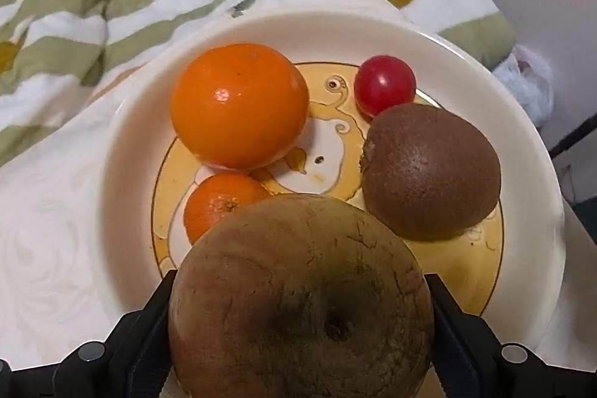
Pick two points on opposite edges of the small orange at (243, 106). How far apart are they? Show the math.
Actual span: about 5.5 cm
Endpoints: (172, 97), (306, 114)
Span in the image = sqrt((306 - 172)^2 + (114 - 97)^2) = 135 px
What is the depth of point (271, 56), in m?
0.15
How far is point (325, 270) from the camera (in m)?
0.08
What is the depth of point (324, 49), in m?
0.19
